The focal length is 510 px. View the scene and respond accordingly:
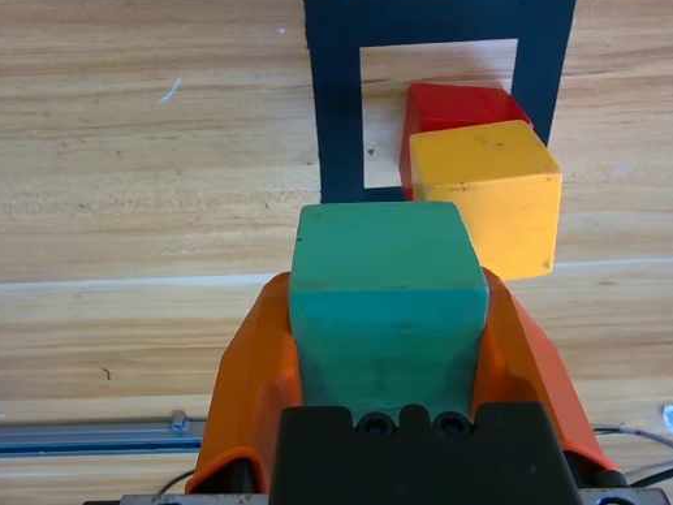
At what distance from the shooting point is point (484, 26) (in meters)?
0.198

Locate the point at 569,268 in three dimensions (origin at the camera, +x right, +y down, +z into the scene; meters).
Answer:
(0.121, 0.009, 0.263)

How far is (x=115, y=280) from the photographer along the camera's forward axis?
270 mm

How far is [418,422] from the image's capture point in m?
0.079

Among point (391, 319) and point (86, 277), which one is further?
point (86, 277)

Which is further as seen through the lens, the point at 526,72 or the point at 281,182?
the point at 281,182

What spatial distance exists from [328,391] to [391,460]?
4.9 centimetres

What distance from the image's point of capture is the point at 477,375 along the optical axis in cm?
11.4

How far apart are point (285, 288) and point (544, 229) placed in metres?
0.083

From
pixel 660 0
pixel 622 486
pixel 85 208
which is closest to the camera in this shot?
pixel 622 486

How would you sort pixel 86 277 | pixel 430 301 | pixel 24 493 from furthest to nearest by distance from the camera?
pixel 24 493
pixel 86 277
pixel 430 301

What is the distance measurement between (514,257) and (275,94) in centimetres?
11.8

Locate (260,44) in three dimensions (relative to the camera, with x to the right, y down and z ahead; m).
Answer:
(-0.030, -0.082, 0.203)

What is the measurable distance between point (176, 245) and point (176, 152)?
0.164 ft

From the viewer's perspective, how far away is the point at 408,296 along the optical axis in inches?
4.04

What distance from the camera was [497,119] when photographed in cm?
18.2

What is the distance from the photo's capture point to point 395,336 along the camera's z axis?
0.108 metres

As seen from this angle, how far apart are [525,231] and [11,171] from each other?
22.3 cm

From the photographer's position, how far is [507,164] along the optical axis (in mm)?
152

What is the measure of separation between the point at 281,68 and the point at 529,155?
0.349ft

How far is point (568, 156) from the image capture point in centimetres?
22.8

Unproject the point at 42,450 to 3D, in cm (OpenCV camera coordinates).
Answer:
(-19.0, 12.8, 33.0)

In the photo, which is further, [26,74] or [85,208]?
[85,208]
